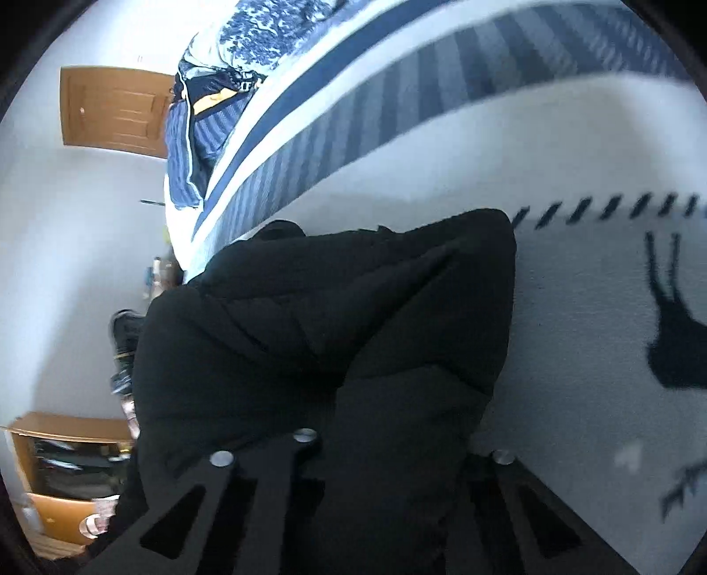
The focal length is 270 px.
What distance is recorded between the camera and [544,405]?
0.084 m

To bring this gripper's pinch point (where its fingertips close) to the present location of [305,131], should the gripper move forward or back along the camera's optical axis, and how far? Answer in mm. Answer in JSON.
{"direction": "forward", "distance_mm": 121}

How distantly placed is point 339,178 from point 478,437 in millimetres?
196

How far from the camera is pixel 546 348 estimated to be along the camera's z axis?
3.37 inches

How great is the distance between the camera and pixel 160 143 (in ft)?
5.188

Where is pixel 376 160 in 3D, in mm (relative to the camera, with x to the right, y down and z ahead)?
(13, -103, 165)

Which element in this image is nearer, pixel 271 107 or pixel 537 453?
pixel 537 453

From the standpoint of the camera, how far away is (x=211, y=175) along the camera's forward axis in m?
0.725

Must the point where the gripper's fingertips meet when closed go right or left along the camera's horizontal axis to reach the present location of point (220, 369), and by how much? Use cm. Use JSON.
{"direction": "left", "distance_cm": 6.6}

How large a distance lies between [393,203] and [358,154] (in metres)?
0.062

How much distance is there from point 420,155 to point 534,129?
70 mm

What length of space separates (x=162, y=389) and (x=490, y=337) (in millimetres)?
149

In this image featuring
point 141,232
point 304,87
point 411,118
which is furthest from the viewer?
point 141,232

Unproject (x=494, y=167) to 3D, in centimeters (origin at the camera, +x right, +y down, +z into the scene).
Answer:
(6.5, -6.8, 10.3)

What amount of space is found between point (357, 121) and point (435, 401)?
21.3 centimetres

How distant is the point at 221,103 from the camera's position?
538 mm

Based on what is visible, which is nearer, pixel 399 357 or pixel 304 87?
pixel 399 357

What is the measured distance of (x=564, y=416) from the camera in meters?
0.076

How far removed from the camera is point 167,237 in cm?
152.2

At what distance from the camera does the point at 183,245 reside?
1004mm

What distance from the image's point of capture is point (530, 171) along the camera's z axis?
9.0 centimetres

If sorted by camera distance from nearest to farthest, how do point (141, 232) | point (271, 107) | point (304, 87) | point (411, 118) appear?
1. point (411, 118)
2. point (304, 87)
3. point (271, 107)
4. point (141, 232)

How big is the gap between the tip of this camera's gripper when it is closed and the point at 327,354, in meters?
0.032

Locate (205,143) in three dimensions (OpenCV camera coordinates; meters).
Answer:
(-0.480, -0.531, 0.637)

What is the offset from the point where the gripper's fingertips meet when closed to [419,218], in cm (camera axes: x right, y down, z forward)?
(3.2, -8.6, 0.9)

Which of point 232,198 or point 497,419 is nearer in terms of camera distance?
point 497,419

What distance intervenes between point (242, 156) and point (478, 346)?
21.98 inches
